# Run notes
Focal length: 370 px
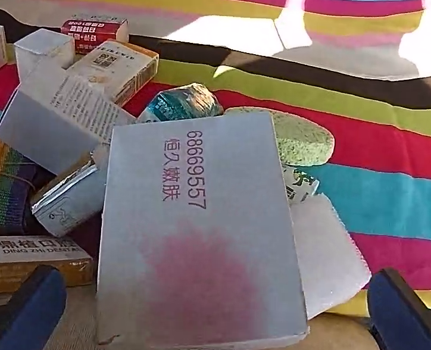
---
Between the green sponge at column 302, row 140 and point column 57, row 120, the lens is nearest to point column 57, row 120.
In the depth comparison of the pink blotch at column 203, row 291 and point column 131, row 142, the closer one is the pink blotch at column 203, row 291.
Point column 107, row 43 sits twenty-nine centimetres from the camera.
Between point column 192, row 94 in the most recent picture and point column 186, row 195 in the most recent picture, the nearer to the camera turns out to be point column 186, row 195 in the most recent picture.
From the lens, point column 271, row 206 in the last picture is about thirteen centimetres away.
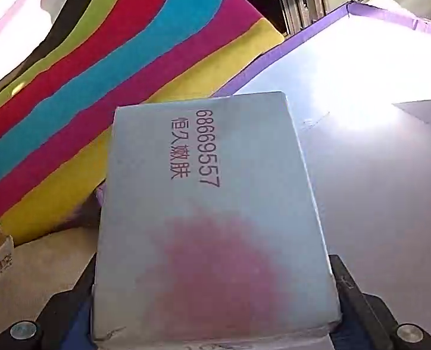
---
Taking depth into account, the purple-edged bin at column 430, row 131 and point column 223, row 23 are twenty-three centimetres apart.
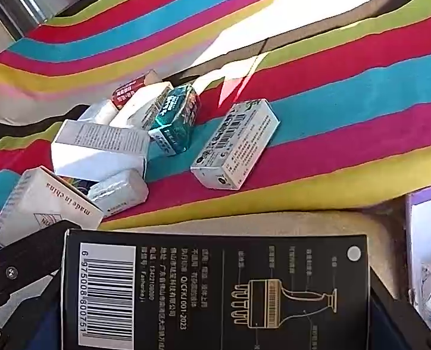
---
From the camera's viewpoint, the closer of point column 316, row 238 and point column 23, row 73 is point column 316, row 238.
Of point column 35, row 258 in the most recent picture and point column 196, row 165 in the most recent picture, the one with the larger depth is point column 196, row 165 in the most recent picture.
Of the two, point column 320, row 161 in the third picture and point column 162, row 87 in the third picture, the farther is point column 162, row 87 in the third picture.
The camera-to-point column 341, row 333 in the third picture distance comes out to nine centimetres.
